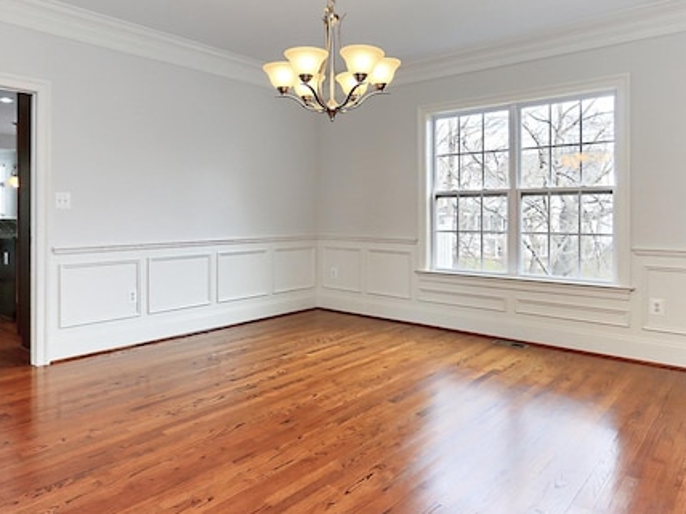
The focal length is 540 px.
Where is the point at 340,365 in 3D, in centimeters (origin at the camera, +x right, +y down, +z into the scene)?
(-3, 82, 410)

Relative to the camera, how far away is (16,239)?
15.4 ft

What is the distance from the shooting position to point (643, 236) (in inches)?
173

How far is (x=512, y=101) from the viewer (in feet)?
16.2

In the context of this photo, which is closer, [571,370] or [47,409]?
[47,409]

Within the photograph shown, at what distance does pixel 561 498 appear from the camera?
90.7 inches

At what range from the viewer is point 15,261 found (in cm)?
500

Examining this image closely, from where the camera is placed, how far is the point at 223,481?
2314 millimetres

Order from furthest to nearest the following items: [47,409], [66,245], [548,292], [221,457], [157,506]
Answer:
[548,292]
[66,245]
[47,409]
[221,457]
[157,506]

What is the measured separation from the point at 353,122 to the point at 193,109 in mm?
1874

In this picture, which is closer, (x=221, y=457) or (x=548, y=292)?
(x=221, y=457)

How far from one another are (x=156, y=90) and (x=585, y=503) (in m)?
4.25

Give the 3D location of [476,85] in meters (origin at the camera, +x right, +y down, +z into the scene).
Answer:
(1.25, -1.63, 5.12)

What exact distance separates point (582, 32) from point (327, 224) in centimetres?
316

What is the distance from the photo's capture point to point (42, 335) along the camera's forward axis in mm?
3898

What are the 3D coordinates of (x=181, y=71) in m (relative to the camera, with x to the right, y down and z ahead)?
(-1.49, -1.71, 4.75)

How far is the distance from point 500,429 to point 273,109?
409cm

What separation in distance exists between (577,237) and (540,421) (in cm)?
215

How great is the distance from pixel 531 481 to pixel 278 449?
1.15 metres

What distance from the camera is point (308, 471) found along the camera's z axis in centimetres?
243

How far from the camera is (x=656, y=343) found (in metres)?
4.38

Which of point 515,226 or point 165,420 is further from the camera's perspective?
point 515,226

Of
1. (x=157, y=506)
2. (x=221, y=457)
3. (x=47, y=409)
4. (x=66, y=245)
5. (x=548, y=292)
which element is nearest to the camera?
(x=157, y=506)
